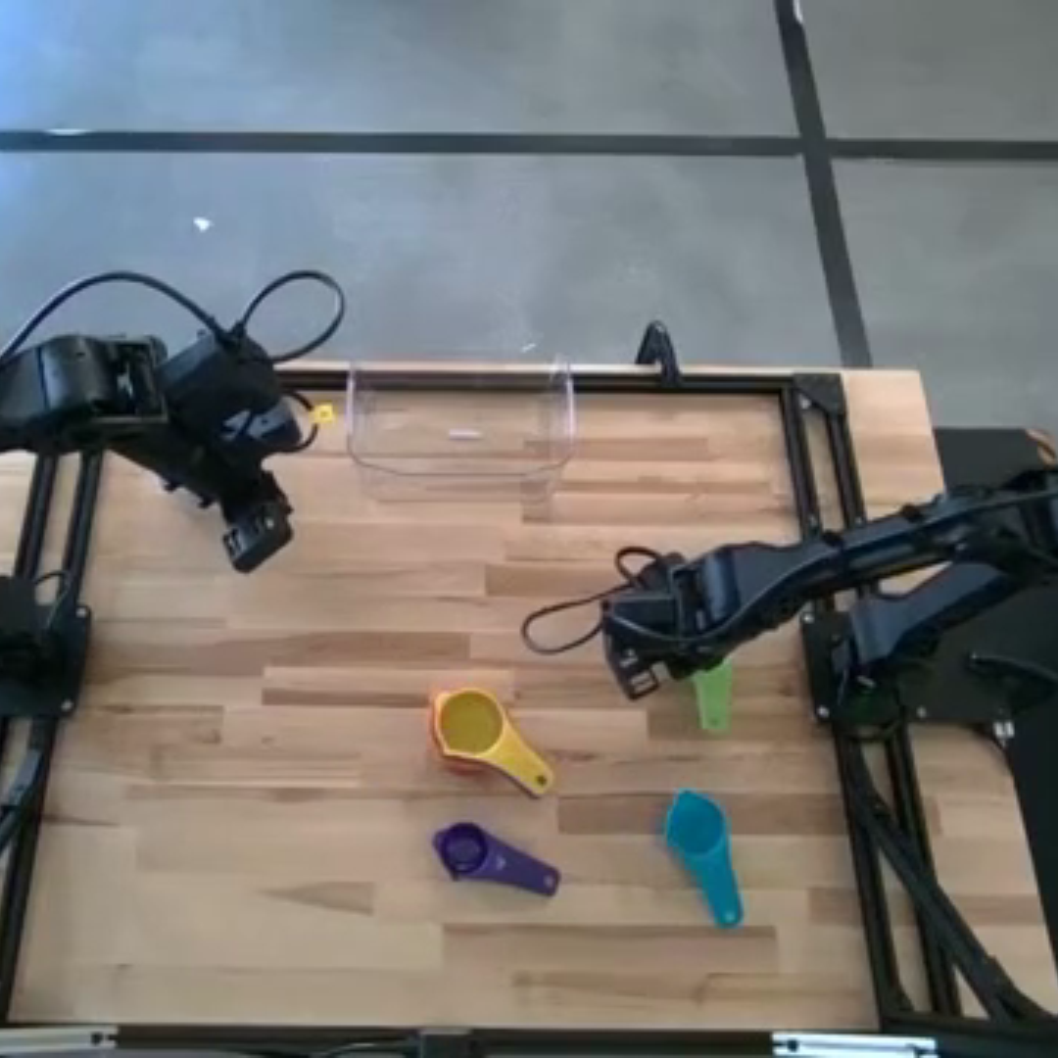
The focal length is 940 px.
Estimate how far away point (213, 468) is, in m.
0.751
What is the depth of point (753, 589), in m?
0.764
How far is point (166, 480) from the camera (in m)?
0.750
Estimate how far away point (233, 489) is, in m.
0.780
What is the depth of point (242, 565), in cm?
75.5
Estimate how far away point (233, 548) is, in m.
0.755
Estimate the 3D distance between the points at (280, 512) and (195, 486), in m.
0.074
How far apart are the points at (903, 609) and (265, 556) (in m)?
0.591
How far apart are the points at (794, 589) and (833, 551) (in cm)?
4.2
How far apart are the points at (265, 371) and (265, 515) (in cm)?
11.7
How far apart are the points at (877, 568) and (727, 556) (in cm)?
11.7
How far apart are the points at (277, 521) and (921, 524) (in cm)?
49.0
